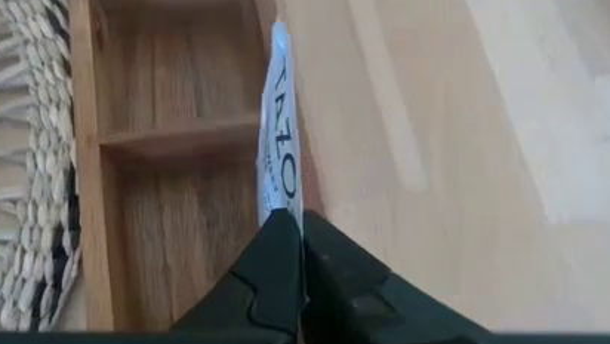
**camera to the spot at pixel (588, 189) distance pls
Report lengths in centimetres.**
I'd estimate 22.9 cm.

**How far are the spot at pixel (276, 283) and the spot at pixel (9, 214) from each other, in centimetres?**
They're about 15.9 cm apart.

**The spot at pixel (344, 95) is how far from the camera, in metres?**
Its depth is about 0.226 m.

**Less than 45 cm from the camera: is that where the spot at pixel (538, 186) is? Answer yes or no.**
yes

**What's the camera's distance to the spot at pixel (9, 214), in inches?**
Estimated at 7.1 in.

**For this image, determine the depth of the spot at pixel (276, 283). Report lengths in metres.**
That's 0.072 m.

